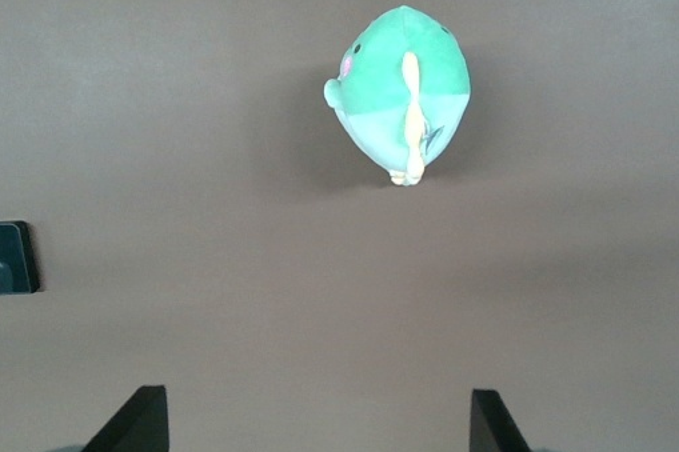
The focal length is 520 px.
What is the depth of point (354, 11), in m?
0.540
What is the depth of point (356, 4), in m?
0.539
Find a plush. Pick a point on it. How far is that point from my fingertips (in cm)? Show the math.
Where the fingertips would meet: pixel (324, 401), depth ~ 16.4 cm
Plush: pixel (400, 91), depth ~ 37.9 cm
Forward = object depth - fingertip depth = 37.9 - 16.4 = 21.5 cm
Right of the fingertips ~ 4.2 cm
Down from the fingertips ~ -15.0 cm
Distance = sqrt(forward**2 + right**2 + down**2) = sqrt(21.5**2 + 4.2**2 + (-15.0)**2) = 26.5 cm
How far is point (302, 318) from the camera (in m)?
0.611
